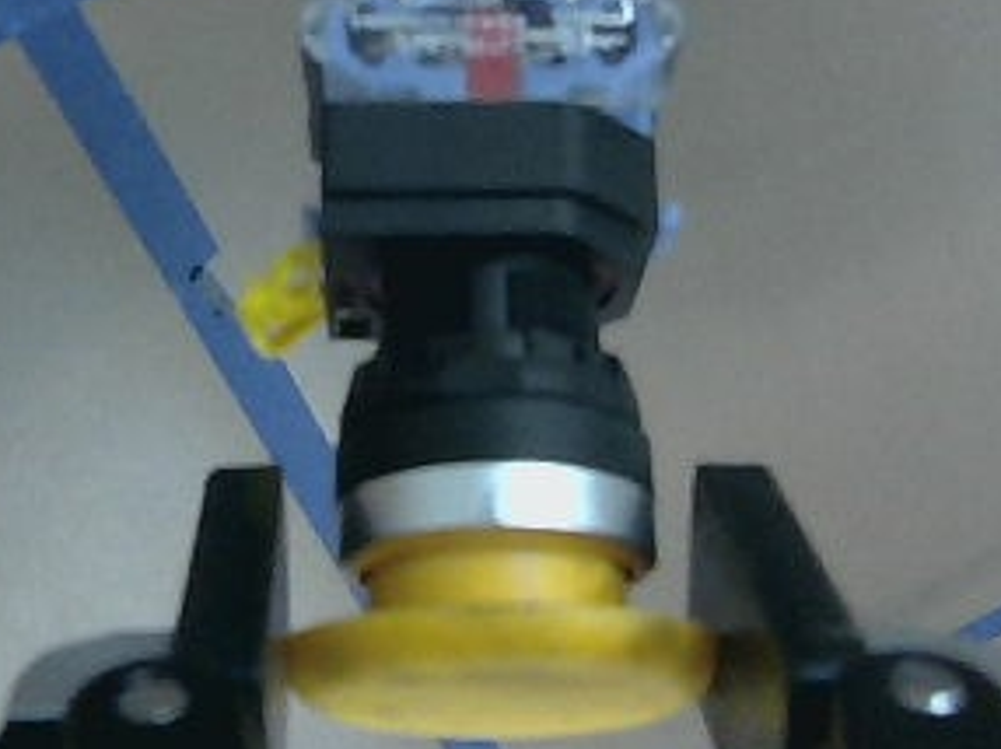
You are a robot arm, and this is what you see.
Actual length of the yellow cap at pixel (502,631), please.
=> Approximately 3.4cm.
